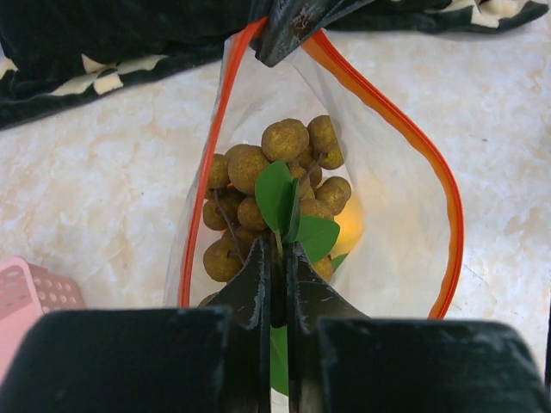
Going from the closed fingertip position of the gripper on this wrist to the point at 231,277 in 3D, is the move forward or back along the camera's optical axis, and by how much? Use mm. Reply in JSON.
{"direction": "forward", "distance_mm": 36}

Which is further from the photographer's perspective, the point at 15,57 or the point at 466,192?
the point at 15,57

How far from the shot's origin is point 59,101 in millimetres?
445

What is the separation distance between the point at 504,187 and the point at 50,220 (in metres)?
0.53

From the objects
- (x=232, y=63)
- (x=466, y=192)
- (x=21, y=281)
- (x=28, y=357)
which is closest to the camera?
(x=28, y=357)

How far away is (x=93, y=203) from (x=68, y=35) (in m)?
0.20

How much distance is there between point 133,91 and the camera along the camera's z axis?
45.5cm

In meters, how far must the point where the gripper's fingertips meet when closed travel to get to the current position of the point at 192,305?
0.24

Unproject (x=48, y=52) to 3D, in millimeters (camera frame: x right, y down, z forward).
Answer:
(-283, -189, 407)

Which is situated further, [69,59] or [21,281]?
[69,59]

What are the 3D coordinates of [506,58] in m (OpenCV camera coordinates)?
(0.297, -0.194, 0.435)

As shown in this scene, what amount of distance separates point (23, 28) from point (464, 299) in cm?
57.5

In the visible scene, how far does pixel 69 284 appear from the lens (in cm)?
35.4

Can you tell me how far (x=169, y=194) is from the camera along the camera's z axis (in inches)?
15.76

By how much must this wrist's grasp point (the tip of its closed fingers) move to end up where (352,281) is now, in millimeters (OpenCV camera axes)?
(75, 60, 204)

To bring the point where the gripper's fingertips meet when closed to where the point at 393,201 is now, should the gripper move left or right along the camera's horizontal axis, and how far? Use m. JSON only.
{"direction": "right", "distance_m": 0.128}

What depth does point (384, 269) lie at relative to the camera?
1.167ft

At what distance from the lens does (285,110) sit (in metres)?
0.43

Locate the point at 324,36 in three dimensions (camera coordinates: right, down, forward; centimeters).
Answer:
(1.8, -7.1, 13.8)

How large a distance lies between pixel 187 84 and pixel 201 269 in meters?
0.25

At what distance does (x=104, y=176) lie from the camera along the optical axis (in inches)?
16.32

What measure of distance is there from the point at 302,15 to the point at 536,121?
41.8 cm

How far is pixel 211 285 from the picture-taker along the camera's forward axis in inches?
14.21

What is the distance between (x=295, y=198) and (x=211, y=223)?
63 mm

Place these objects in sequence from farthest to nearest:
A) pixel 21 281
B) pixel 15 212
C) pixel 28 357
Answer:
1. pixel 15 212
2. pixel 21 281
3. pixel 28 357

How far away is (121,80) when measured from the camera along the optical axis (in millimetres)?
444

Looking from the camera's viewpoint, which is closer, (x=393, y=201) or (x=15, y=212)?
(x=393, y=201)
